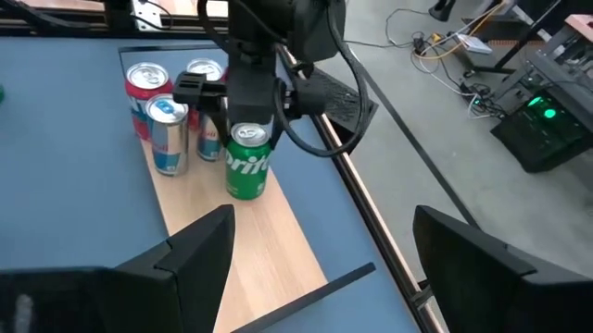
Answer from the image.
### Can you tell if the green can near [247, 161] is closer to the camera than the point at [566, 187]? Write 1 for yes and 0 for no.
1

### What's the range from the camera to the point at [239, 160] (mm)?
About 424 millimeters from the camera.

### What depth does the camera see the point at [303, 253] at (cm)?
Depth: 48.2 centimeters.

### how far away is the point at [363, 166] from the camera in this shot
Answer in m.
The depth is 1.881 meters.

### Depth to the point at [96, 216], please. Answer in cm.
About 45.7 centimeters.

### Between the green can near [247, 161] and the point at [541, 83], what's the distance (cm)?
That's roughly 293.3 centimeters.

